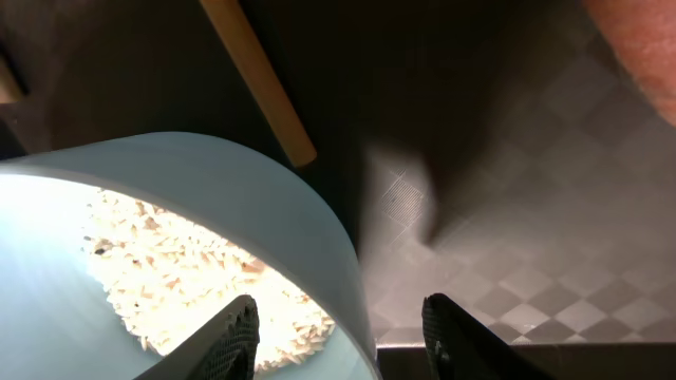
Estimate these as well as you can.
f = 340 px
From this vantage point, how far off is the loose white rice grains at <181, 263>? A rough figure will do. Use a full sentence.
The loose white rice grains at <181, 263> appear at a camera distance of 108 mm.
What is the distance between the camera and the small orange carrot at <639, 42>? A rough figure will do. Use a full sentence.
The scene depth at the small orange carrot at <639, 42> is 61 mm.
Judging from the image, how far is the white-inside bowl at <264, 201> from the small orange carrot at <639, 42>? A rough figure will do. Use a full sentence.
The real-world distance between the white-inside bowl at <264, 201> and the small orange carrot at <639, 42> is approximately 76 mm.
